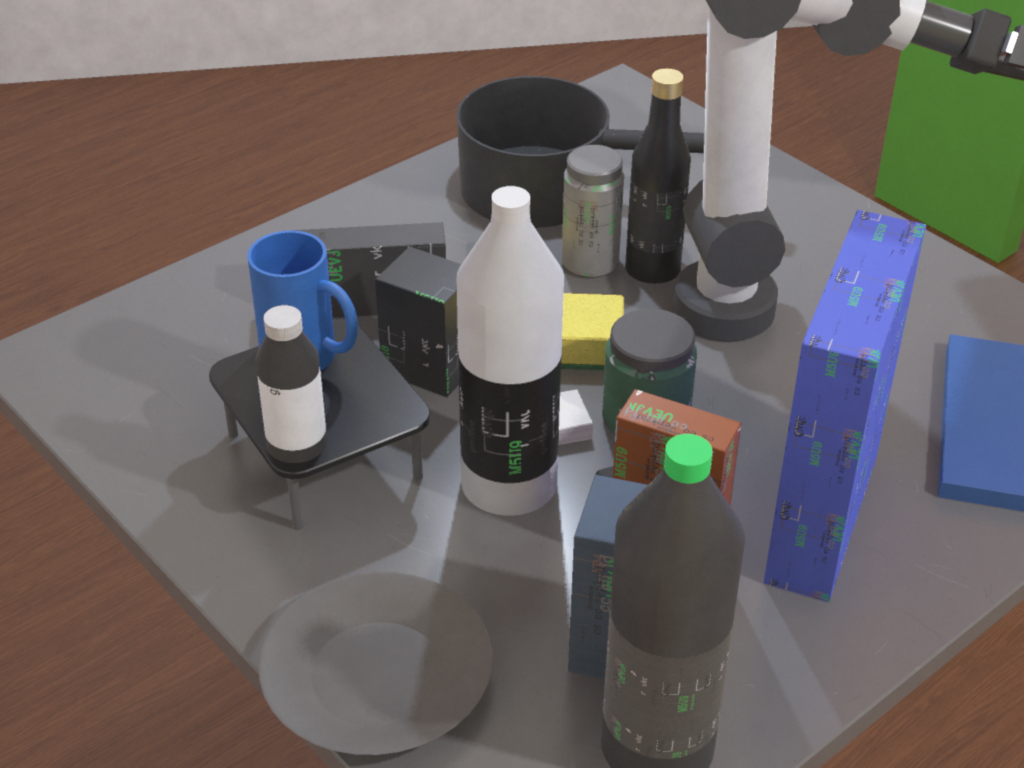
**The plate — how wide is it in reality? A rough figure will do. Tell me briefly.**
Approximately 18 centimetres.

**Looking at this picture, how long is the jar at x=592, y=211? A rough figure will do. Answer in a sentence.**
My estimate is 14 centimetres.

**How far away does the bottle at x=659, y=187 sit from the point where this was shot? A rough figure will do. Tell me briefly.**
159 centimetres or so.

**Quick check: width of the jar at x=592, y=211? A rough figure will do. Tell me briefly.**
About 6 centimetres across.

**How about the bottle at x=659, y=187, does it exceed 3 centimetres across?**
yes

